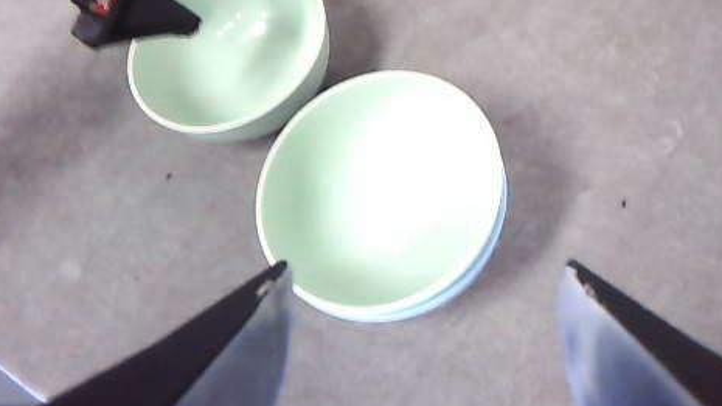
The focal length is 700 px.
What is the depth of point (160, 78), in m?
0.47
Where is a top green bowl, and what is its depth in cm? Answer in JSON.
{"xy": [232, 83], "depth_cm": 50.3}
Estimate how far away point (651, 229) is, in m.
0.40
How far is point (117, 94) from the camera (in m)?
0.53
